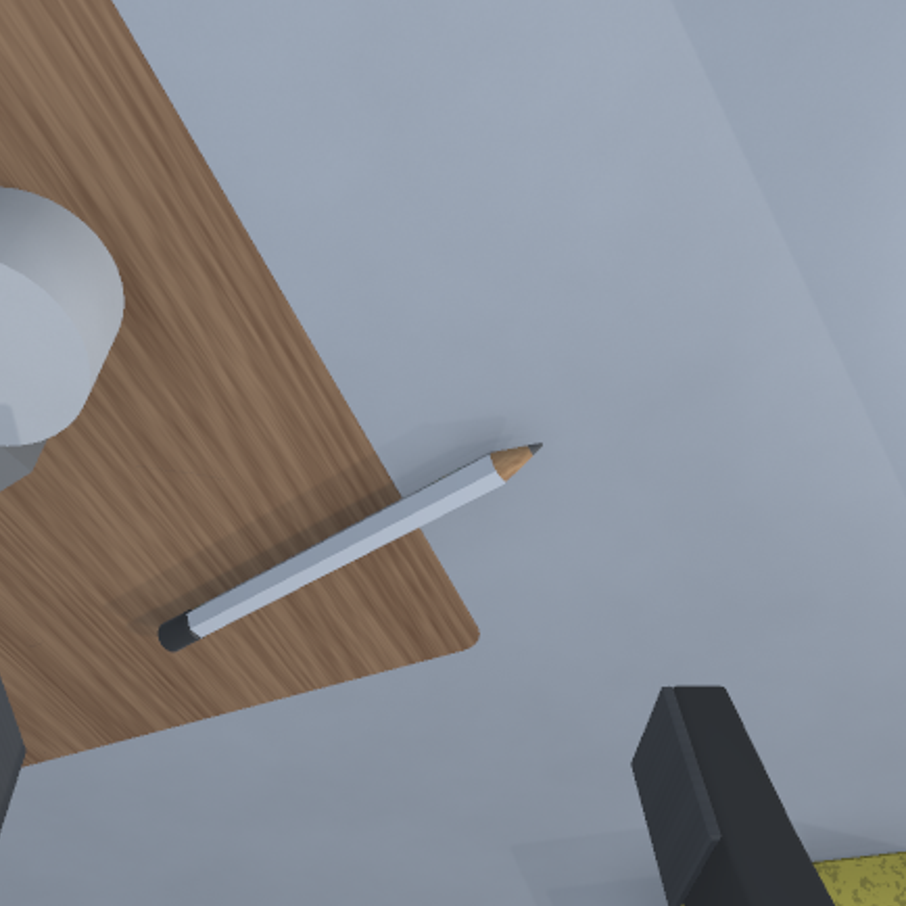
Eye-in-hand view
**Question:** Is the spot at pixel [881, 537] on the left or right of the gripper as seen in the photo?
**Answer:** Right

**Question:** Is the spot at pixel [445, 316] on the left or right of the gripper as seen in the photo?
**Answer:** Right

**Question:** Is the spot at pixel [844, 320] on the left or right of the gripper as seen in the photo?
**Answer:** Right

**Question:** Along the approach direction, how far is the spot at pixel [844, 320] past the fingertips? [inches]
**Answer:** 4.8 inches

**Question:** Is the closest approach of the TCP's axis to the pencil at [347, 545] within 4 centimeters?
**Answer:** No

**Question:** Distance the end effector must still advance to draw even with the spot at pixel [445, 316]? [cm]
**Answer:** 12.7 centimeters

